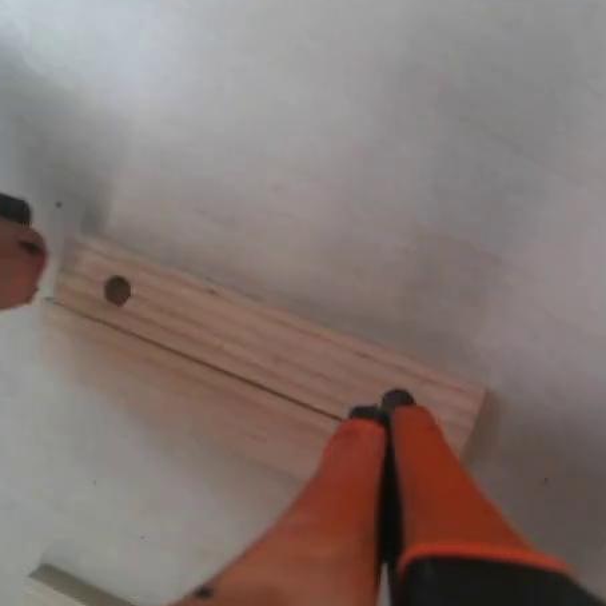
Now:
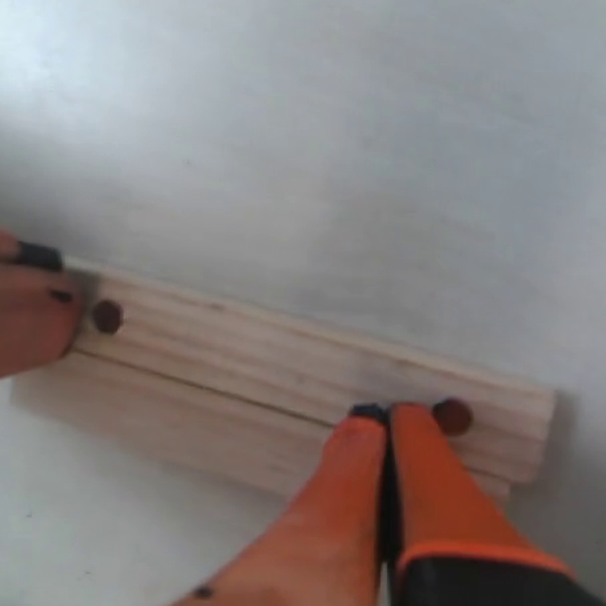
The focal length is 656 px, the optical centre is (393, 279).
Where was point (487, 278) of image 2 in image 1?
[504, 335]
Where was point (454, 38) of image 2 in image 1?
[492, 142]
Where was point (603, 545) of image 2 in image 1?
[582, 559]
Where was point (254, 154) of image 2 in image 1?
[318, 216]
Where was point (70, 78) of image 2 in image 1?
[166, 139]
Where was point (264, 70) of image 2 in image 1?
[333, 150]
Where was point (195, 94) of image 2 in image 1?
[273, 163]
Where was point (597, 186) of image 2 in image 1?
[597, 270]
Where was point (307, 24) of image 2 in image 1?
[372, 118]
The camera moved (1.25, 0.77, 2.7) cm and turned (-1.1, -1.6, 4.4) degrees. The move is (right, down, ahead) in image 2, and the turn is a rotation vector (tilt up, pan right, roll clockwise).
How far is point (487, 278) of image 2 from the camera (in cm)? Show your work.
Same point in image 1: (504, 335)
Lens distortion: small
With the camera's turn undone = (504, 335) rotated by (1.1, 1.6, -4.4) degrees = (526, 313)
Shift in x = 526 - 487 = 39 px
Pixels from centre = 526 - 393 = 133 px
Depth = (focal length * move right - pixels from centre * move ahead) / shift = (656 * 1.25 - 133 * 2.7) / 39 = (820 - 359.1) / 39 = 460.9 / 39 = 11.8 cm
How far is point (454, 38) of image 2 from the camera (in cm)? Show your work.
Same point in image 1: (492, 142)
Lens distortion: small
With the camera's turn undone = (492, 142) rotated by (1.1, 1.6, -4.4) degrees = (500, 120)
Shift in y = 120 - 38 = 82 px
Pixels from centre = 120 - 279 = -159 px
Depth = (focal length * move down - pixels from centre * move ahead) / shift = (656 * 0.77 - (-159) * 2.7) / 82 = (505.12 - (-429.3)) / 82 = 934.42 / 82 = 11.4 cm
